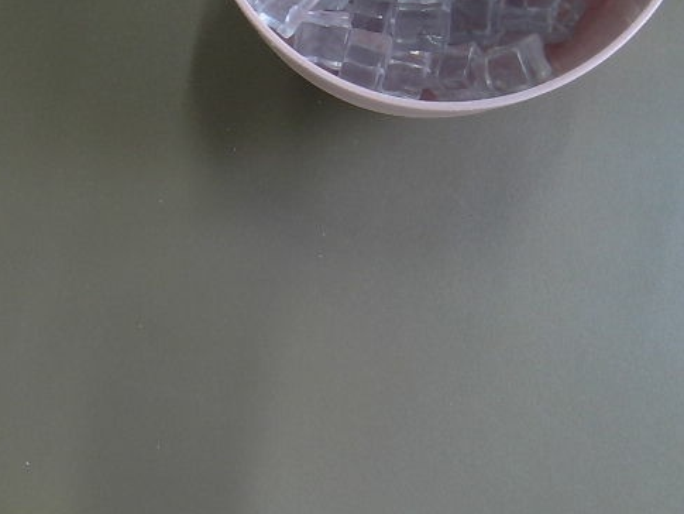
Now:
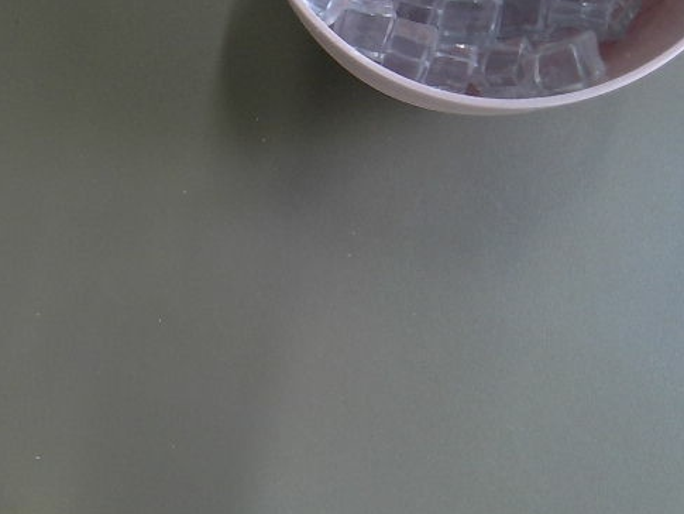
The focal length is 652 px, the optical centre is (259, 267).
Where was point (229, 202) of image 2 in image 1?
[203, 210]
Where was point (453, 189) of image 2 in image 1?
[417, 189]
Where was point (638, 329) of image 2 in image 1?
[600, 317]
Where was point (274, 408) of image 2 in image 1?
[253, 407]
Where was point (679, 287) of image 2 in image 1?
[638, 275]
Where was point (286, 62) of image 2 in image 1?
[254, 74]
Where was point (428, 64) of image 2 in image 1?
[383, 71]
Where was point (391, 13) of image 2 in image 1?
[347, 24]
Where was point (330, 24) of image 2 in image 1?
[288, 37]
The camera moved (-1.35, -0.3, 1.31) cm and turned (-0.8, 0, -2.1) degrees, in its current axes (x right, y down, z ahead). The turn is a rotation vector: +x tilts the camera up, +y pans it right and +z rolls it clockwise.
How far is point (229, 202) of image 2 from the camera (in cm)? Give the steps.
Same point in image 1: (203, 210)
Lens distortion: small
Without the rotation = (203, 210) rotated by (0.8, 0, 2.1) degrees = (205, 199)
Shift in x = 205 - 229 = -24 px
Pixels from centre = 205 - 259 = -54 px
Depth = (focal length * move right - pixels from centre * move ahead) / shift = (652 * (-1.35) - (-54) * 1.31) / (-24) = (-880.2 - (-70.74)) / (-24) = -809.46 / (-24) = 33.7 cm
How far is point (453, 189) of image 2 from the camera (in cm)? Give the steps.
Same point in image 1: (417, 189)
Lens distortion: small
Without the rotation = (417, 189) rotated by (0.8, 0, 2.1) degrees = (420, 186)
Shift in x = 420 - 453 = -33 px
Pixels from centre = 420 - 259 = 161 px
Depth = (focal length * move right - pixels from centre * move ahead) / shift = (652 * (-1.35) - 161 * 1.31) / (-33) = (-880.2 - 210.91) / (-33) = -1091.11 / (-33) = 33.1 cm
